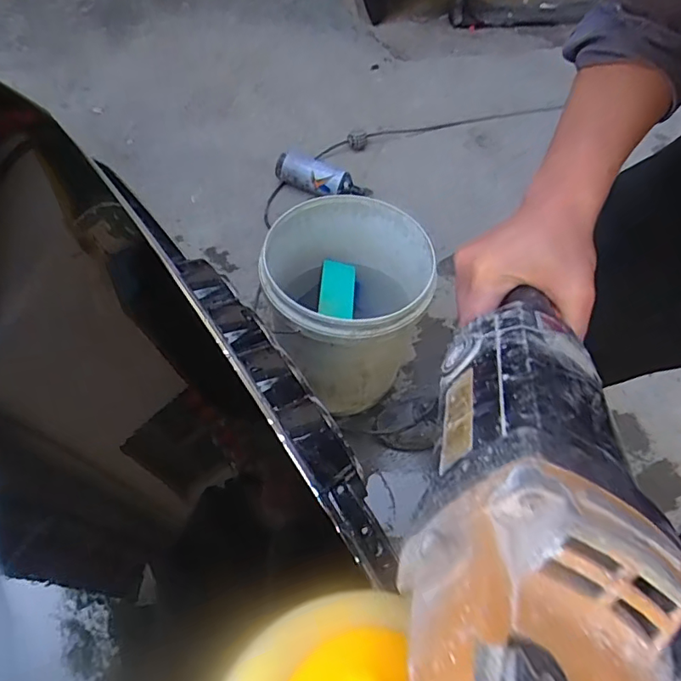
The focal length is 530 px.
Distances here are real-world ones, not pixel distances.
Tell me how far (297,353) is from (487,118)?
5.396ft

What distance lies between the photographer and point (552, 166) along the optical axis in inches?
15.90

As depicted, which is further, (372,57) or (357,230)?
(372,57)

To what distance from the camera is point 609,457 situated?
21.5 cm

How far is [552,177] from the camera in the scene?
1.305 ft

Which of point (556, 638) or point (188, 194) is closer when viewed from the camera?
point (556, 638)

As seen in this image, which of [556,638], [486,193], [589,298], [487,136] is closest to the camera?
[556,638]

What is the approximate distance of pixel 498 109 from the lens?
2241 millimetres

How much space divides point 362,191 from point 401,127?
532mm

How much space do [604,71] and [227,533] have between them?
53.6 cm

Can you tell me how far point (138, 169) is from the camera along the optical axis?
1720 mm

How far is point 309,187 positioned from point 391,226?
654 millimetres

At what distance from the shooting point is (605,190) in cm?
38.4

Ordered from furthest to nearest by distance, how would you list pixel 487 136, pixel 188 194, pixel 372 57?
pixel 372 57 > pixel 487 136 > pixel 188 194

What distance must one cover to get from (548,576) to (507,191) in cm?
194.8

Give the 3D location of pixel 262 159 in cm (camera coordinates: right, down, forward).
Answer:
(-27.1, -63.2, 185.8)

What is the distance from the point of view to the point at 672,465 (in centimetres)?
127.0

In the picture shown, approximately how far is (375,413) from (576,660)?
3.591 feet

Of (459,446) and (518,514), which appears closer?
(518,514)

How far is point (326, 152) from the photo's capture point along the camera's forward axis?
1.865 m

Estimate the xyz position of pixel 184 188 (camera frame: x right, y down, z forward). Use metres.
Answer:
(-0.496, -0.485, 1.695)

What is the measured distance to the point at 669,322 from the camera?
597 mm

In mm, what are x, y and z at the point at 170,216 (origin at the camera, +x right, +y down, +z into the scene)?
(-501, -363, 1567)
